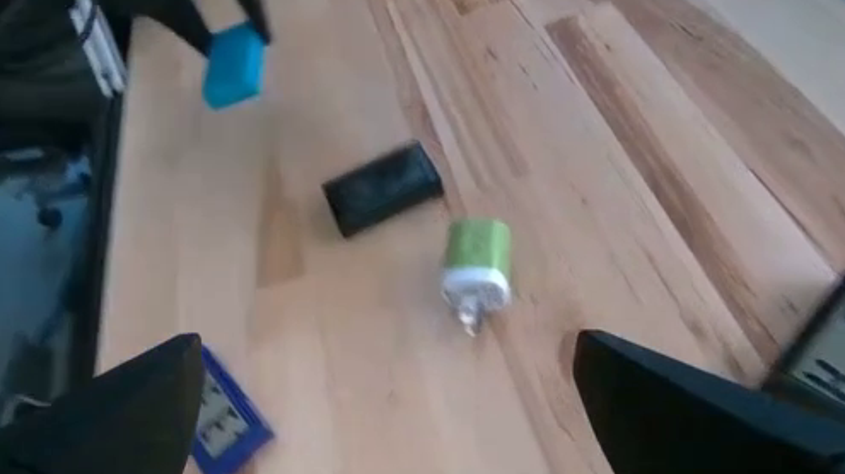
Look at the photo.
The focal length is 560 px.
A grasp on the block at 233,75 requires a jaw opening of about 0.035 m.
